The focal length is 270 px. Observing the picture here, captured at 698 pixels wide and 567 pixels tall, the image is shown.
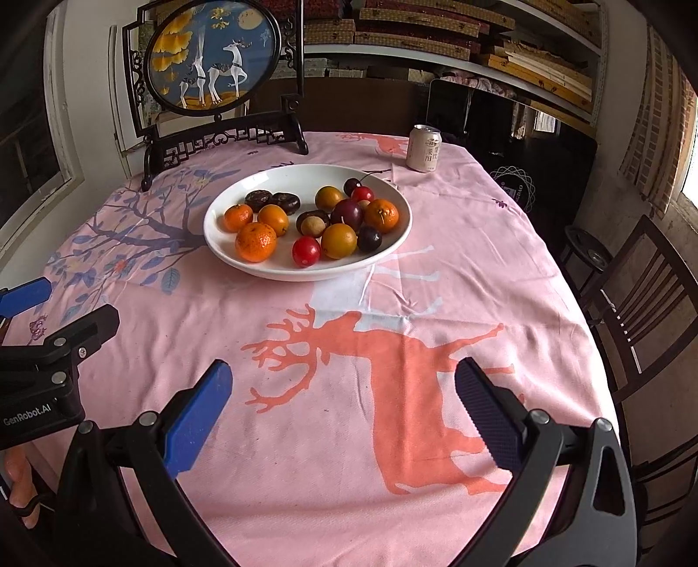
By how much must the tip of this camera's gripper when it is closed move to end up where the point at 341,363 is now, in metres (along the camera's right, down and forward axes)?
(-0.004, 0.028, 0.081)

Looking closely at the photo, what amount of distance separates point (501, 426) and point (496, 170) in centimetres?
132.5

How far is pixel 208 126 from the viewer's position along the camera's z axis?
47.2 centimetres

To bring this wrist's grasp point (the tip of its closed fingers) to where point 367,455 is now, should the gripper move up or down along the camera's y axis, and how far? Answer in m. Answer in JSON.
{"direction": "down", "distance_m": 0.082}

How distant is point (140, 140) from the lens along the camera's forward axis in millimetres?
1048

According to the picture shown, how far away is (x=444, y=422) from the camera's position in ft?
0.570

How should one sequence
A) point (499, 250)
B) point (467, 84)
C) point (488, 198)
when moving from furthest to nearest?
point (467, 84), point (488, 198), point (499, 250)

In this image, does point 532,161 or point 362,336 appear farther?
point 532,161

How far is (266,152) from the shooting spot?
534 millimetres

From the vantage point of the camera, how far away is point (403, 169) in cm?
48.8

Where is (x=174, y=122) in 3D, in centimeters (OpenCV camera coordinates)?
(-93.7, -88.8, 104.9)

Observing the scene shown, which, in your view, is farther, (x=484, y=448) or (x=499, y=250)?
(x=499, y=250)

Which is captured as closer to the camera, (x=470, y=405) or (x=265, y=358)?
(x=470, y=405)

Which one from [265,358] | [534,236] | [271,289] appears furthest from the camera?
[534,236]

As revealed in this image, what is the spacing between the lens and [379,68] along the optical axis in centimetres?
101.6

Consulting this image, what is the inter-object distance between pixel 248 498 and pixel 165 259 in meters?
0.289

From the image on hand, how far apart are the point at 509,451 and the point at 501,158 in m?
1.343

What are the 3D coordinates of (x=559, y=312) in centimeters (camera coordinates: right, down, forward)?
(24.6, 3.2, 23.4)

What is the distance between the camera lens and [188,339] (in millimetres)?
216

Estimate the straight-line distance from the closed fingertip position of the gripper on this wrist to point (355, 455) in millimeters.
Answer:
88

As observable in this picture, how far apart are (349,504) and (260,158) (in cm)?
59.0

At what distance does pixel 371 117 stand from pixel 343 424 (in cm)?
122.4

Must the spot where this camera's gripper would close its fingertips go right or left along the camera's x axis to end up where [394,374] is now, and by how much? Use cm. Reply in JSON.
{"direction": "right", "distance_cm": 3.8}

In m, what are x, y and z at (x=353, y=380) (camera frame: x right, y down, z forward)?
(0.006, 0.075, 0.200)

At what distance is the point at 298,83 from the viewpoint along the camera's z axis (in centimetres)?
47.2

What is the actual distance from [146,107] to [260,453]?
1.817m

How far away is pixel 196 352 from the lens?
20.8 centimetres
